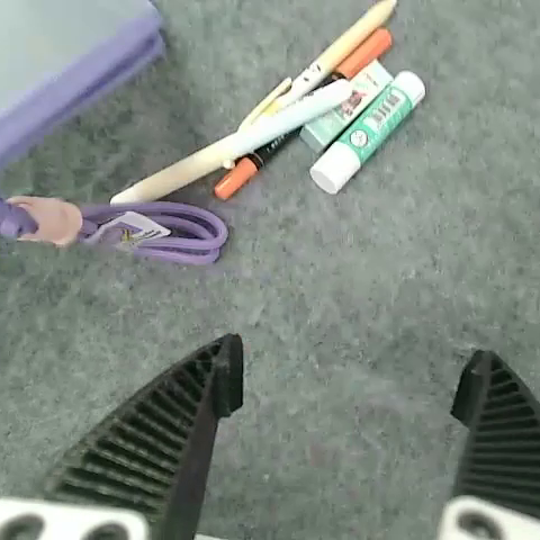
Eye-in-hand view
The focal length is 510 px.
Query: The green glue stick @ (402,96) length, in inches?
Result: About 3.3in.
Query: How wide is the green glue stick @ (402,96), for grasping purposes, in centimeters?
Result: About 1.9cm.
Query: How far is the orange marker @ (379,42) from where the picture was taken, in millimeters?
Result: About 300mm.
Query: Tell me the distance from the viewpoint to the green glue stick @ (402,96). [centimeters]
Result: About 28.8cm.
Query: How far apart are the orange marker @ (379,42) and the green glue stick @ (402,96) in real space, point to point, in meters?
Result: About 0.039m.
